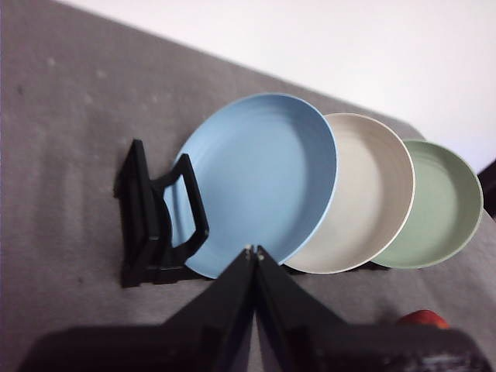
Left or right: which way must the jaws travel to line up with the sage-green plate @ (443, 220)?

Right

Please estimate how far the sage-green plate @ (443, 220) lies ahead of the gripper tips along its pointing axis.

About 33.2 centimetres

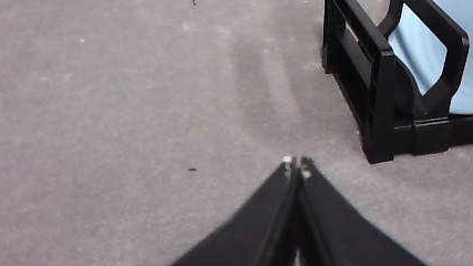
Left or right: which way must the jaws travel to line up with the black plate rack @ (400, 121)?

Right

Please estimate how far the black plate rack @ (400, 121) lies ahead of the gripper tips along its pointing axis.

About 16.6 centimetres

